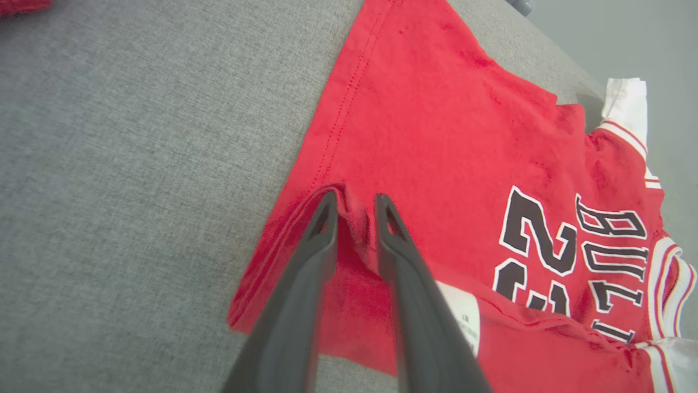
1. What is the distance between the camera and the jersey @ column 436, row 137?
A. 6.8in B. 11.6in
A
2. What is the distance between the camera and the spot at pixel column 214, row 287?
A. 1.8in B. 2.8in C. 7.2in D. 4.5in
D
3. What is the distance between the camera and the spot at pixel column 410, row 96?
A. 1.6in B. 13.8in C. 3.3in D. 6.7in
D
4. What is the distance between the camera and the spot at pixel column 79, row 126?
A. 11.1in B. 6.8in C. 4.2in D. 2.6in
C
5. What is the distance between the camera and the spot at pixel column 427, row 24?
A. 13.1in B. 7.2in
B
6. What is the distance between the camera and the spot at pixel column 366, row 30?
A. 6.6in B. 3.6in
A
